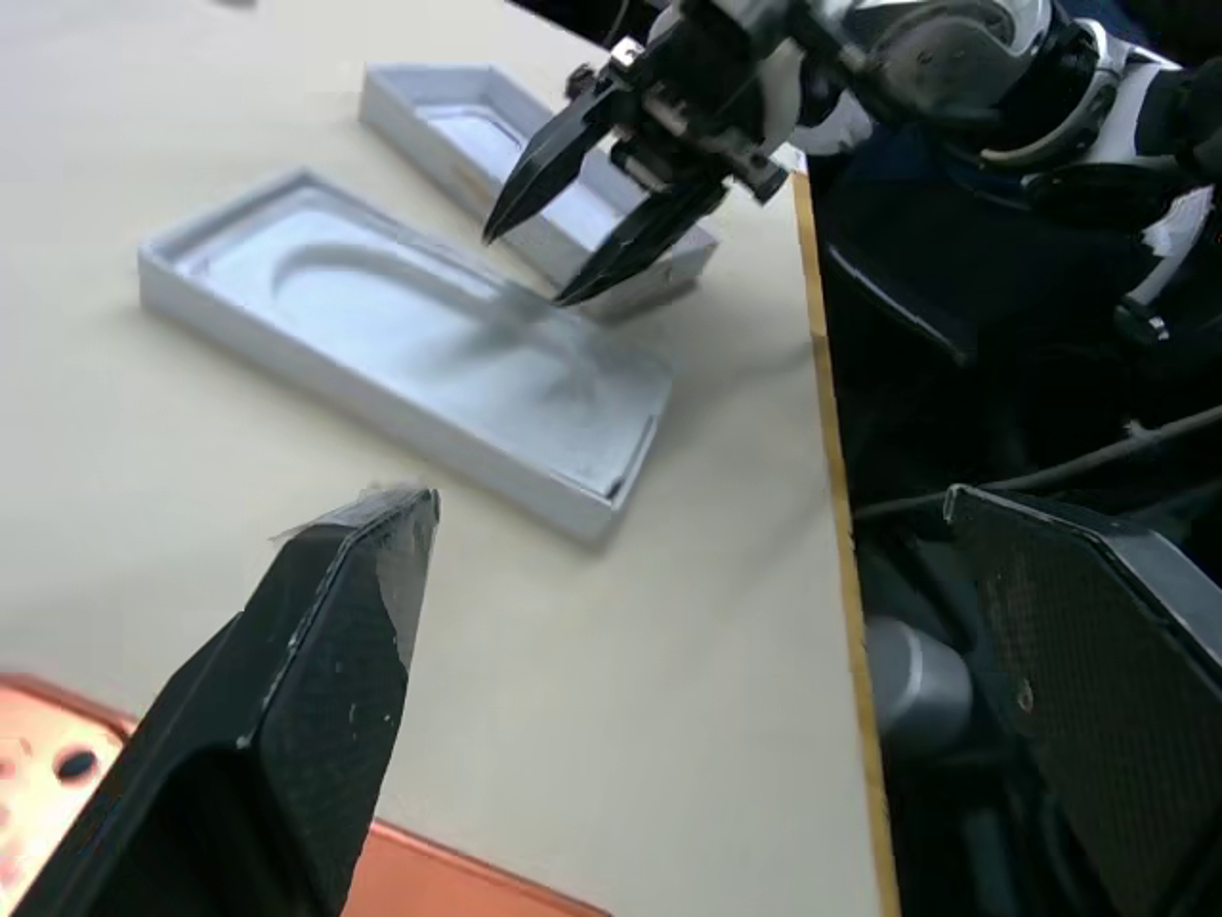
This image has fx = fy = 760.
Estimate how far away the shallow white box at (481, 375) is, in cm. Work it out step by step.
True size ≈ 16.7 cm
Endpoints: (194, 221), (642, 461)
Apparent size = √((642 - 194)² + (461 - 221)²) = 508 px
Depth = focal length · true size / apparent size = 760 · 16.7 / 508 = 25.0 cm
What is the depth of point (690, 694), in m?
0.219
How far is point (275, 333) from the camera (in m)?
0.226
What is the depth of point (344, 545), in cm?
7.3
